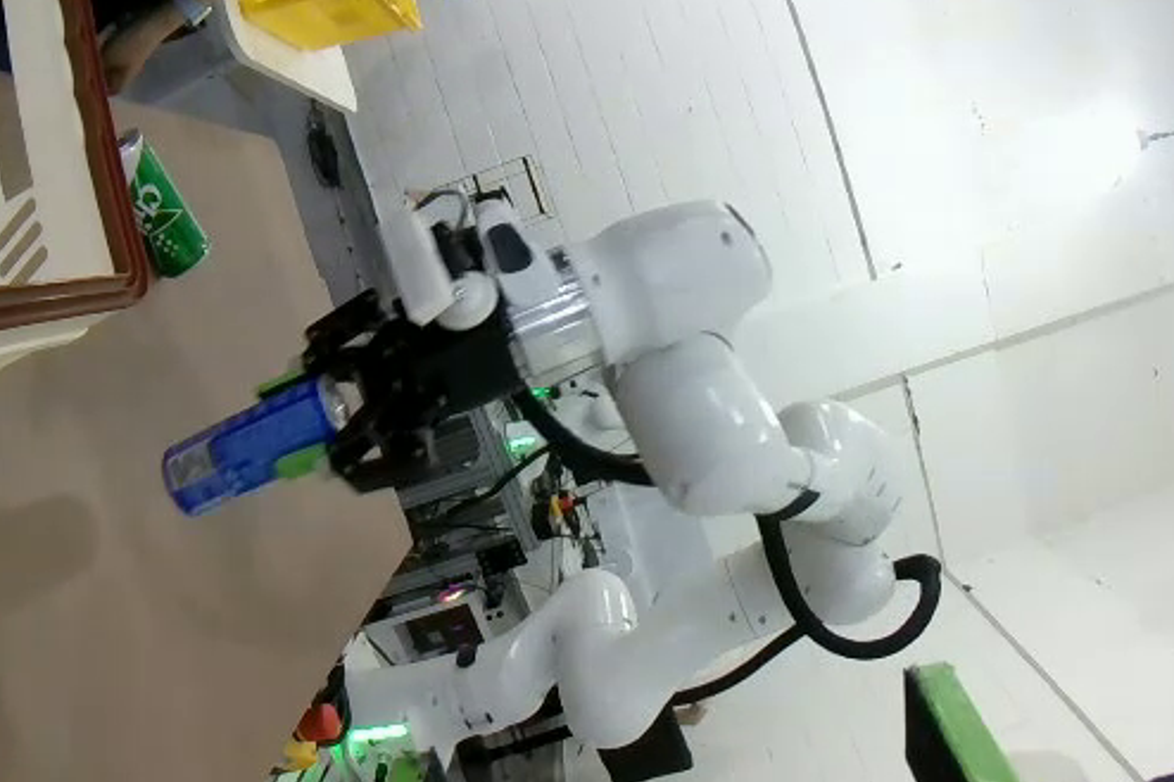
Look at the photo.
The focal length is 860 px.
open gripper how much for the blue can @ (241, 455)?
Probably around 2.0 inches.
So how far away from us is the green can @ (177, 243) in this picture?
The camera is 27.1 inches from the green can @ (177, 243).
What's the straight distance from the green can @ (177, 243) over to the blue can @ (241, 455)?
~11.0 inches
